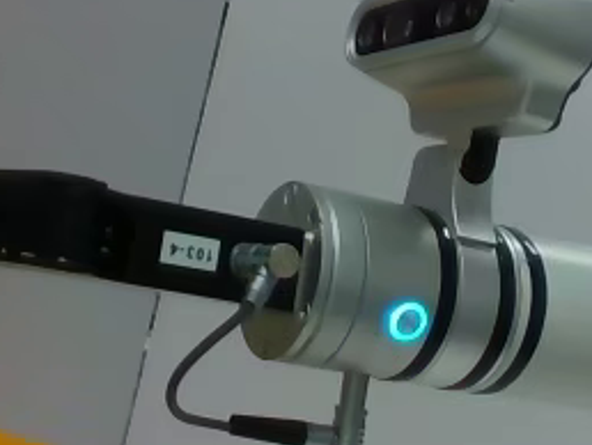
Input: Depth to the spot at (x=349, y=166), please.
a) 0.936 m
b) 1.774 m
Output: a
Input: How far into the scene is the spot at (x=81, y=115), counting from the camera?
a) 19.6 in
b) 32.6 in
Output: b
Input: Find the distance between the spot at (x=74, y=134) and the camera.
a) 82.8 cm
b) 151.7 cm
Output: a
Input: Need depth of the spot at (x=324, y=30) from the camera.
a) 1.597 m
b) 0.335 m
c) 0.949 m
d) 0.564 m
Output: c
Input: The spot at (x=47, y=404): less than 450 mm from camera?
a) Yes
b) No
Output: b
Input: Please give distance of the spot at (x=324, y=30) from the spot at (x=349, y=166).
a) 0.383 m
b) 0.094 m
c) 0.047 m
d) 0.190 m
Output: b
